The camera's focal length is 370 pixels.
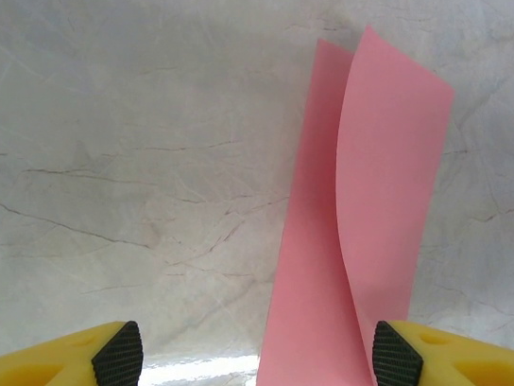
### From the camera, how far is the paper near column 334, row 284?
0.20 meters

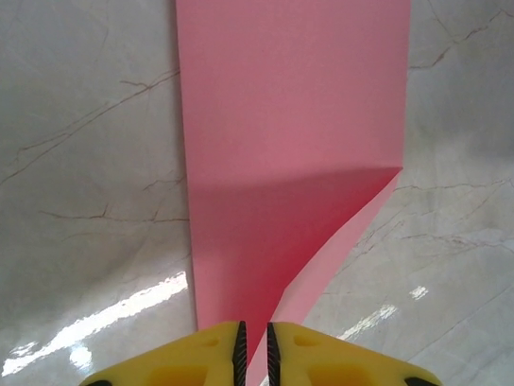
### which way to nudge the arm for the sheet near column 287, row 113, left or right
Right

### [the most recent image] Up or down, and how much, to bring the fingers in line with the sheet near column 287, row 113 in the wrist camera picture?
Up: 0.04 meters

